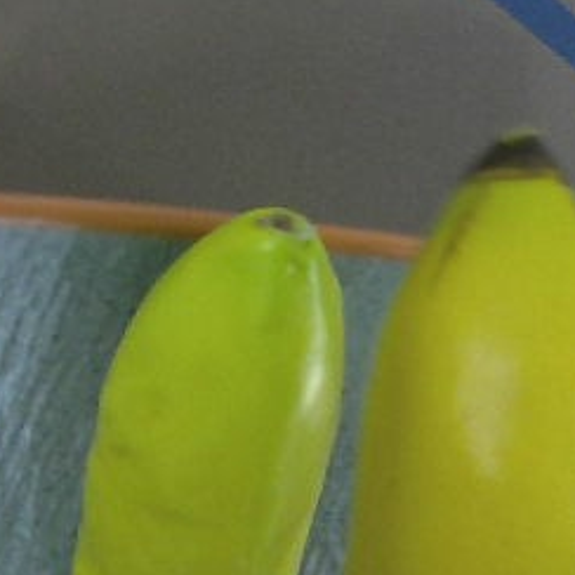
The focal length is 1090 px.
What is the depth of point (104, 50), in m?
0.219
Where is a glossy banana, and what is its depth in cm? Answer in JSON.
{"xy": [222, 385], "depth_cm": 15.4}
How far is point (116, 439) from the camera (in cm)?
16.1
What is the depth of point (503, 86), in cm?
26.3
